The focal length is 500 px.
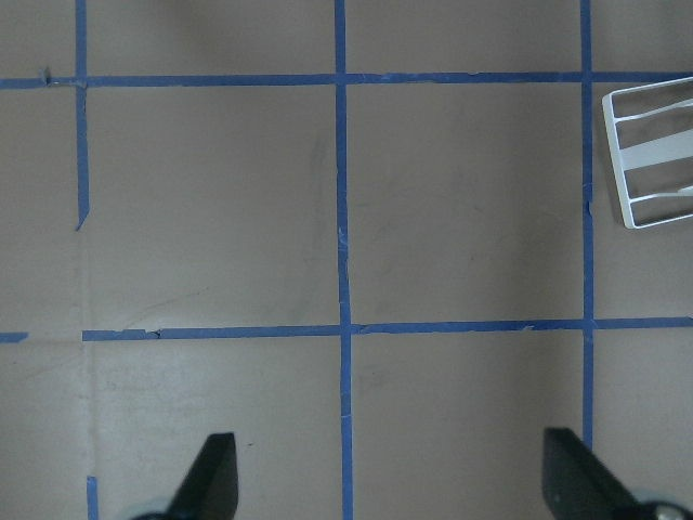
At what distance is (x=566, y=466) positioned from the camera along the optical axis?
0.128 meters

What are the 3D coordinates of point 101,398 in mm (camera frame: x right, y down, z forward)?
(-238, 133, 483)

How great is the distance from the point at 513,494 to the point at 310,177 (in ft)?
1.216

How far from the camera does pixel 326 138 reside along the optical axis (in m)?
0.479

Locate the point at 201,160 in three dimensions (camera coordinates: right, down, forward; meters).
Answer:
(-0.139, -0.094, 0.477)

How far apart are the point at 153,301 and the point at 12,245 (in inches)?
5.60

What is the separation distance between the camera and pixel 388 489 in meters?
0.494

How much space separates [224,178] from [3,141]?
0.687 ft

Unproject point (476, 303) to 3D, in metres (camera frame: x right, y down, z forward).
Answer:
(0.125, 0.043, 0.490)

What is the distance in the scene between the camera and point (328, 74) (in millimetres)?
477

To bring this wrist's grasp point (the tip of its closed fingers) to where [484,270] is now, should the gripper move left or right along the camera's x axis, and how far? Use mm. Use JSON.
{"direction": "right", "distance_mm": 120}

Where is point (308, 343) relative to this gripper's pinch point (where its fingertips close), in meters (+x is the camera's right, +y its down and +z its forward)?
(-0.051, 0.023, 0.326)

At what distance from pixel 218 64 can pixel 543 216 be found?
13.46 inches

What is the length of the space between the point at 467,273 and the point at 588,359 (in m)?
0.148

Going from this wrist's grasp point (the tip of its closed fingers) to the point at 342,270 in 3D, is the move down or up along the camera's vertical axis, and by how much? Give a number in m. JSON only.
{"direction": "up", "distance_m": 0.048}

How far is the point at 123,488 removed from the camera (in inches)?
19.17

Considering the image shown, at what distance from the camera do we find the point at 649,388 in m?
0.498

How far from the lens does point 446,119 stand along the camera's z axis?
482mm

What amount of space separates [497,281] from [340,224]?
162 millimetres

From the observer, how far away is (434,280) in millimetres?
488

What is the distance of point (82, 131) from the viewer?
0.472 m

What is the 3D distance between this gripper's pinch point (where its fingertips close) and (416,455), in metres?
0.364
